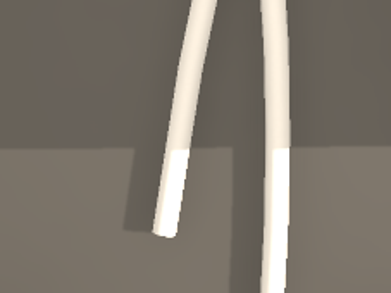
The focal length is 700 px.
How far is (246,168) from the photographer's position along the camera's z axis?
144mm

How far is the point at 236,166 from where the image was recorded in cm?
14.4

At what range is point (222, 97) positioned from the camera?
143 millimetres

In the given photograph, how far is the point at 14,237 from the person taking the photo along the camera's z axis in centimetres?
15.0

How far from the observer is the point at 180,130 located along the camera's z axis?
5.48 inches
